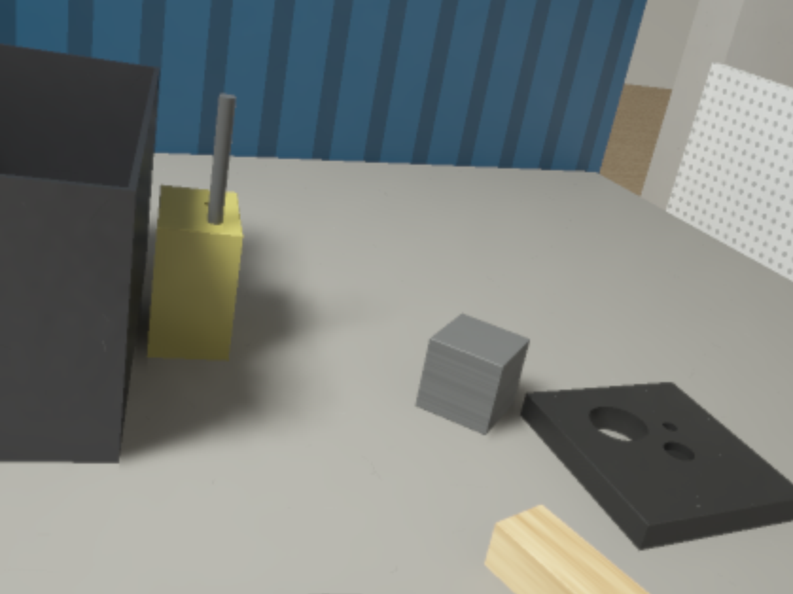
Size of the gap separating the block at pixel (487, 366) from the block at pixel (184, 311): 10.4 centimeters
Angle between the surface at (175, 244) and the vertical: 0 degrees
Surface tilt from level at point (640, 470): 0 degrees
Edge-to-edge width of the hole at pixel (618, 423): 3.3 centimeters
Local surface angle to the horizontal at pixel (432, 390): 90 degrees
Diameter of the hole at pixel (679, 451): 1.7 centimeters
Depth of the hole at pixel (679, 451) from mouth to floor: 0.5 centimeters
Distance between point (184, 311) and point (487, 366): 16.1 centimeters
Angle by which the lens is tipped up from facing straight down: 66 degrees
